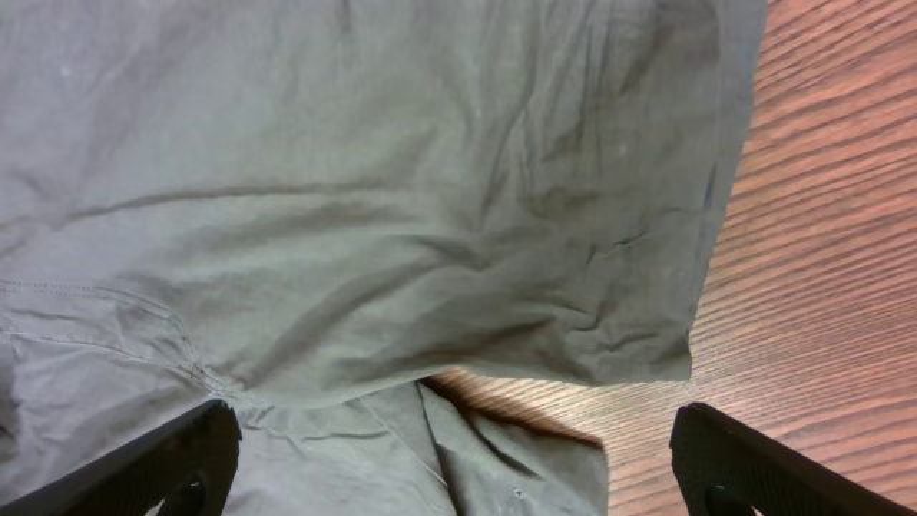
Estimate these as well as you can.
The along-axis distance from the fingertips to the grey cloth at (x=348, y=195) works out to 16.9 centimetres.
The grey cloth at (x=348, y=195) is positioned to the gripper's left.
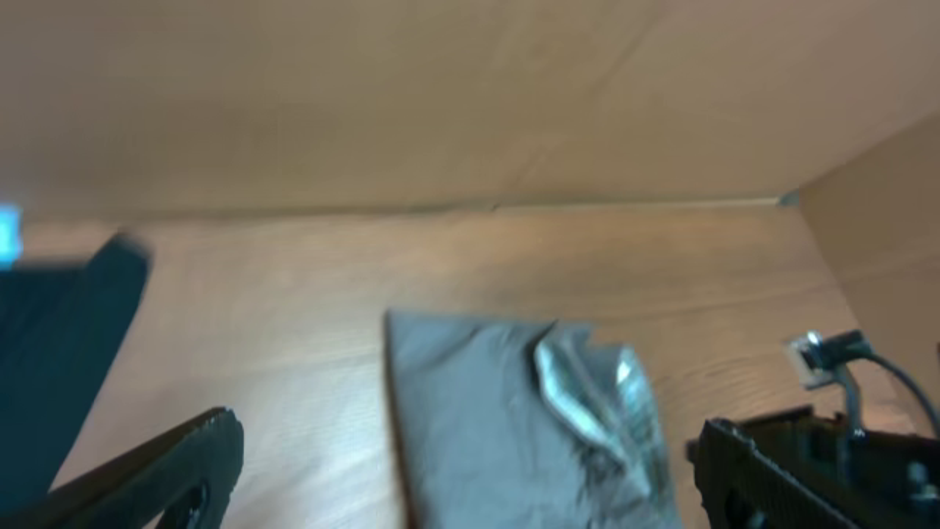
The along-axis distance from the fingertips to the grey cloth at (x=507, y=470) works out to 24.3 centimetres.
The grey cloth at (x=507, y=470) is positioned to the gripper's right.
